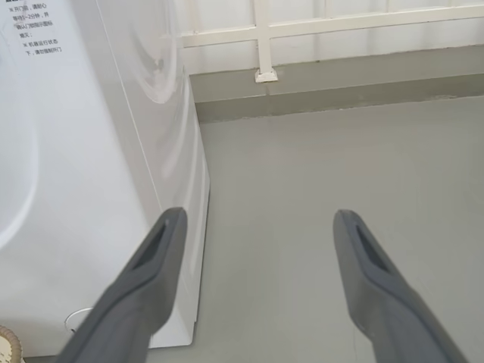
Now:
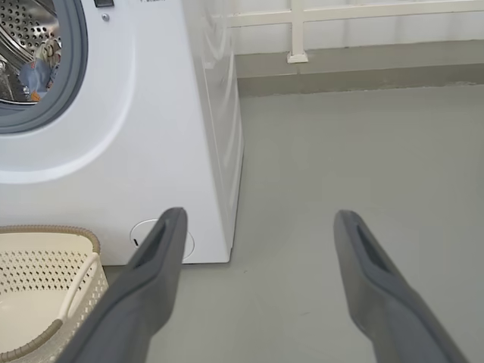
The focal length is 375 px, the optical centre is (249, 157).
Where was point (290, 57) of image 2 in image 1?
[258, 76]
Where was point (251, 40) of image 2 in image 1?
[215, 59]
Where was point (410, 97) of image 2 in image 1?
[389, 115]
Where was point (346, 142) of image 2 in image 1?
[323, 172]
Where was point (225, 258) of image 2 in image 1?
[186, 340]
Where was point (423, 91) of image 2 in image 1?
[402, 107]
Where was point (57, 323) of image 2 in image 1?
out of view
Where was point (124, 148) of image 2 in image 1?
[39, 233]
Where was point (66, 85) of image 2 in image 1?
out of view
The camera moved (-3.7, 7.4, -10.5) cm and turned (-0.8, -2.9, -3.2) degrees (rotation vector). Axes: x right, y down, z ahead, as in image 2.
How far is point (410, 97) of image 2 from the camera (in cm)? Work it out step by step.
Same point in image 1: (389, 115)
Lens distortion: small
With the camera's turn undone = (389, 115) rotated by (0.8, 2.9, 3.2) degrees = (414, 117)
Shift in y = 117 − 97 = 20 px
Pixels from centre = 117 − 157 = -40 px
Depth = (focal length × move down − pixels from centre × move ahead) / shift = (375 × 7.4 − (-40) × (-10.5)) / 20 = (2775 − 420) / 20 = 2355 / 20 = 117.8 cm
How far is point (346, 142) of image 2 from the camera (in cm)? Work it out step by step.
Same point in image 1: (323, 172)
Lens distortion: small
With the camera's turn undone = (323, 172) rotated by (0.8, 2.9, 3.2) degrees = (342, 172)
Shift in y = 172 − 142 = 30 px
Pixels from centre = 172 − 157 = 15 px
Depth = (focal length × move down − pixels from centre × move ahead) / shift = (375 × 7.4 − 15 × (-10.5)) / 30 = (2775 − (-157.5)) / 30 = 2932.5 / 30 = 97.8 cm
